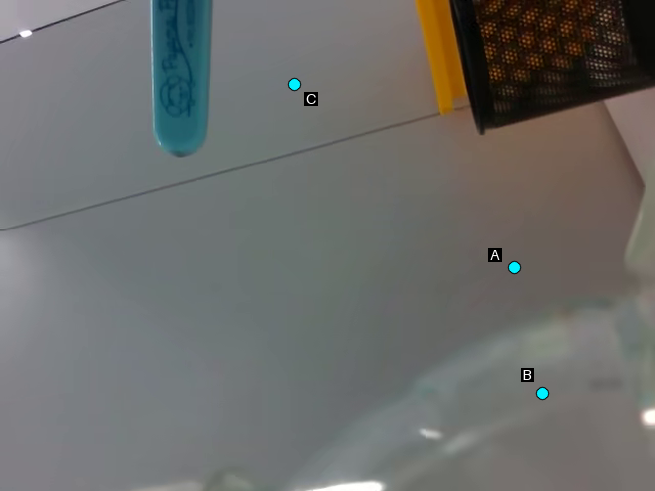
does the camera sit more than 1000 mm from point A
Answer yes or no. no
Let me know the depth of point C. approx. 644 mm
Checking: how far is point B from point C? approx. 402 mm
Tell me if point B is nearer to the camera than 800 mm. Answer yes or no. yes
